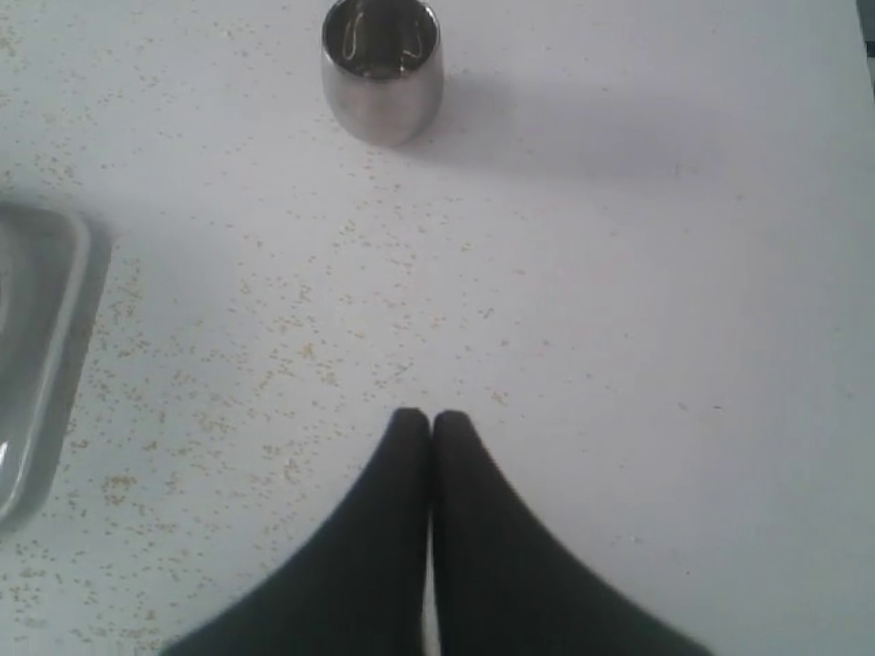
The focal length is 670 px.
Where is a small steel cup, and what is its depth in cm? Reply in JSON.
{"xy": [382, 66], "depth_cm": 46.2}
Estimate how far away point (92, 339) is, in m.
0.414
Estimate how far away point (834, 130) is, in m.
0.486
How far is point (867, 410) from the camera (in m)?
0.413
